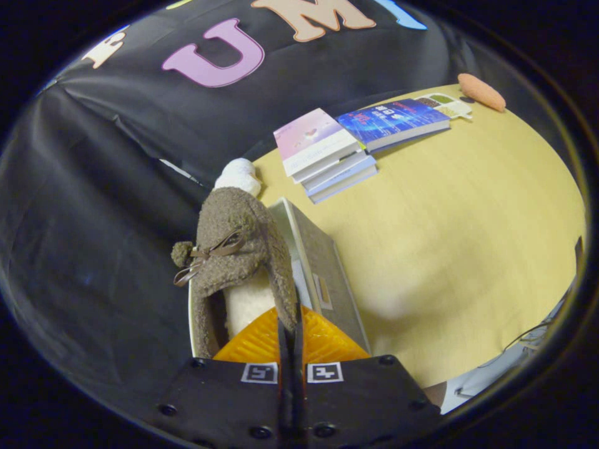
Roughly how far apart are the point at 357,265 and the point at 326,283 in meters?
0.14

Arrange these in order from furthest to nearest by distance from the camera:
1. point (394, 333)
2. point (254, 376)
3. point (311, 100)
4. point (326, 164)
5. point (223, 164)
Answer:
point (223, 164)
point (311, 100)
point (326, 164)
point (394, 333)
point (254, 376)

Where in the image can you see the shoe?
(238, 249)

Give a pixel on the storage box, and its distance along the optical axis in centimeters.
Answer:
(325, 275), 24.8 centimeters

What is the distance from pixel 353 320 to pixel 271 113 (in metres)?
0.81

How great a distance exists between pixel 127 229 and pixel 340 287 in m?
0.61

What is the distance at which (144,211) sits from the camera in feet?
1.81

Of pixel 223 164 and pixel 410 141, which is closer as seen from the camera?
pixel 410 141

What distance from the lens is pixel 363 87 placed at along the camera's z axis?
62.7cm

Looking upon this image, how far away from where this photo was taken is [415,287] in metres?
0.28

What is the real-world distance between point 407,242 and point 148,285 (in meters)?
0.67

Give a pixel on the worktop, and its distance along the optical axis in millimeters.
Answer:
(450, 218), 300 millimeters

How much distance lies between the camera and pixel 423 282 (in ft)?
0.93

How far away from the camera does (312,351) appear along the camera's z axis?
84 mm

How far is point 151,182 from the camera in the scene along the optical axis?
0.61 m

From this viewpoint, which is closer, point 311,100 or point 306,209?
point 306,209

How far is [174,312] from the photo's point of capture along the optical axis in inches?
19.61

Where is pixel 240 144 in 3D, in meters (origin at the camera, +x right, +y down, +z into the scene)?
(-0.241, -0.384, 0.767)

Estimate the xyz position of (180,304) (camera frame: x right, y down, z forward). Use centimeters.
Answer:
(-38.4, 29.2, 53.3)

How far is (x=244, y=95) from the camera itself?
0.59 meters
